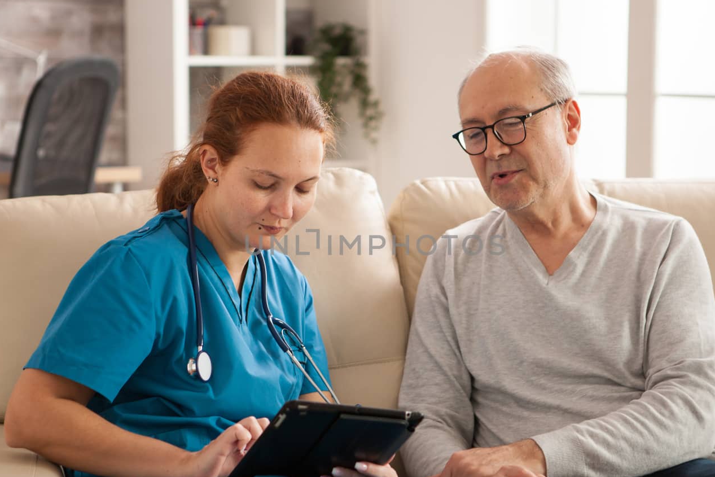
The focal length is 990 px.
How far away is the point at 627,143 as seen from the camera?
121 inches

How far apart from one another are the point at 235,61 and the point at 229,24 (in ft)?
1.26

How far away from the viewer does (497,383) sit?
168 cm

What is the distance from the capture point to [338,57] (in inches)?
163

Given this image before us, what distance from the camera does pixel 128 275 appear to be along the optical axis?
1.34 meters

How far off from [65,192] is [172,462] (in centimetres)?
221

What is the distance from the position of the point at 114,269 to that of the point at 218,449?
28 centimetres

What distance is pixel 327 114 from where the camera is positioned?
5.04 ft

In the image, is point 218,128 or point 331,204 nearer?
point 218,128

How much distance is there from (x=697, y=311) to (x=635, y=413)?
0.71ft

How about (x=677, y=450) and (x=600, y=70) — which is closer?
(x=677, y=450)

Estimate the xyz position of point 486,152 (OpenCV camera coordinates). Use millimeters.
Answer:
(219, -146, 1682)

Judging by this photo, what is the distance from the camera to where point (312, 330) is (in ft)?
5.31

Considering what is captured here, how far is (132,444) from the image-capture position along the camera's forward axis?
1.30 meters

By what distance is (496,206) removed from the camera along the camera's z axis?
1.96 meters

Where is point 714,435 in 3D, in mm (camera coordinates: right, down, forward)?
(583, 321, 1605)

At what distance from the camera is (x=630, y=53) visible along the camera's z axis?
9.99ft

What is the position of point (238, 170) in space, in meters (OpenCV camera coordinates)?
(-0.17, -0.10, 1.43)

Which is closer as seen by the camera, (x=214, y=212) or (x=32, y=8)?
(x=214, y=212)

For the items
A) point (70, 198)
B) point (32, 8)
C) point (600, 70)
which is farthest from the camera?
point (32, 8)

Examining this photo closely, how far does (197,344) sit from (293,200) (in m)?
0.25

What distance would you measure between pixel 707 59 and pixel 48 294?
2025 millimetres

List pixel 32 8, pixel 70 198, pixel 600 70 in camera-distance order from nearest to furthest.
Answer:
pixel 70 198, pixel 600 70, pixel 32 8
